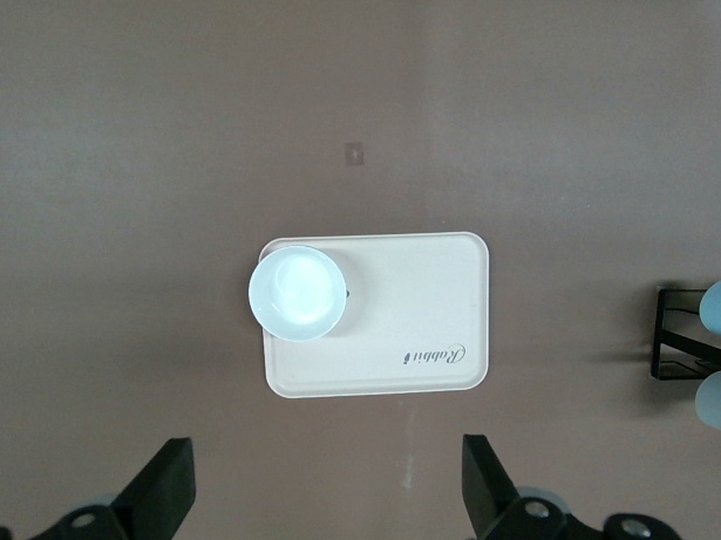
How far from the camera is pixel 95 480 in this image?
0.631m

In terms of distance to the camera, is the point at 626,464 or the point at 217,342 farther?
the point at 626,464

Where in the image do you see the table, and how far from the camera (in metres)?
(326,479), 0.647 metres

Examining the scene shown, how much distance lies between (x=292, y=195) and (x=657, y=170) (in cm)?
49.4

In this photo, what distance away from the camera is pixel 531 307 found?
631 mm

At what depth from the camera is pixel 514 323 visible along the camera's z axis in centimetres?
63.2

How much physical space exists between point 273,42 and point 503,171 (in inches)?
13.36

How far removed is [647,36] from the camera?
0.592m

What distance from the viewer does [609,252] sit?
626mm

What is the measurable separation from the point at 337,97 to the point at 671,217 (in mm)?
484

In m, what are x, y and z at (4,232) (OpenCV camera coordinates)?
(-0.464, -0.049, 0.584)

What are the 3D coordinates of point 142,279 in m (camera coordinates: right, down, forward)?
(-0.290, 0.013, 0.600)

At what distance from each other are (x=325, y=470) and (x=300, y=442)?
0.056m

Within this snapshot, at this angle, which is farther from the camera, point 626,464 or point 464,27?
point 626,464

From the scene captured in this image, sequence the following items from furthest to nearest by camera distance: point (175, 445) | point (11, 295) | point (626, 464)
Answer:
point (626, 464) → point (11, 295) → point (175, 445)

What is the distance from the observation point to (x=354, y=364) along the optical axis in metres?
0.627

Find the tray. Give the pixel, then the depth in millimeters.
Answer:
(426, 305), 621 millimeters

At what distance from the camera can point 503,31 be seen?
58.2 cm

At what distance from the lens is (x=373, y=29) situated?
0.575m

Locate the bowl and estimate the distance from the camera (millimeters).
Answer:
[296,295], 592 millimeters
